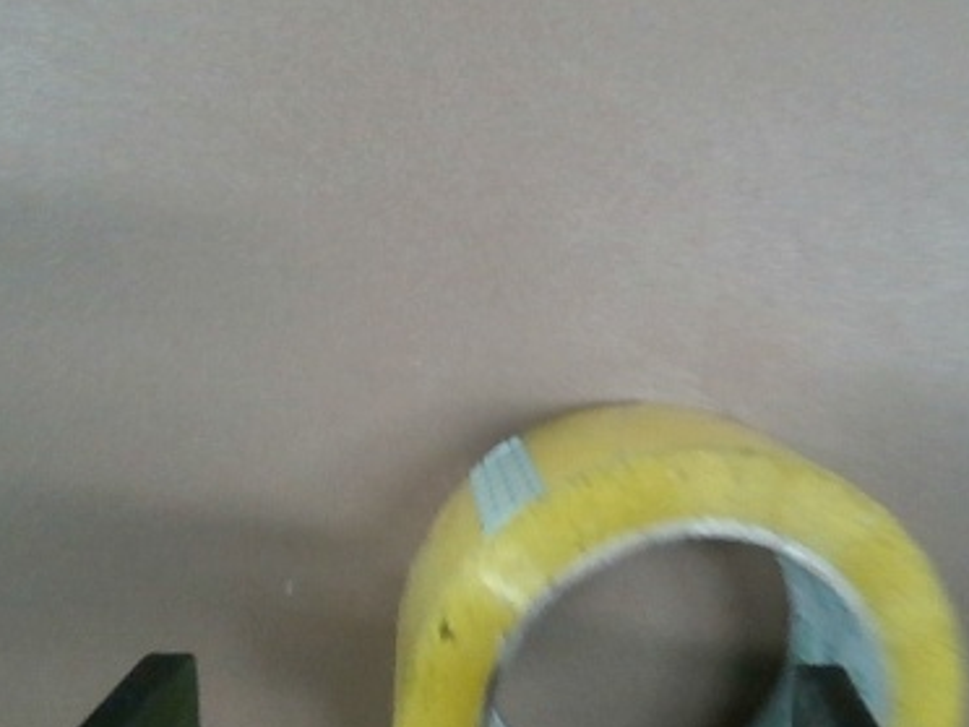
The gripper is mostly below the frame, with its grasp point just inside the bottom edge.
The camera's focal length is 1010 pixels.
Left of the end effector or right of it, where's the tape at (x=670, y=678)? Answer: Right.
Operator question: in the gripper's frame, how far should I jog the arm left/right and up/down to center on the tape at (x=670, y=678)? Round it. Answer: Right 4 centimeters, down 2 centimeters.
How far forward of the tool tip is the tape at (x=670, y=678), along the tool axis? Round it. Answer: Approx. 7 centimeters.
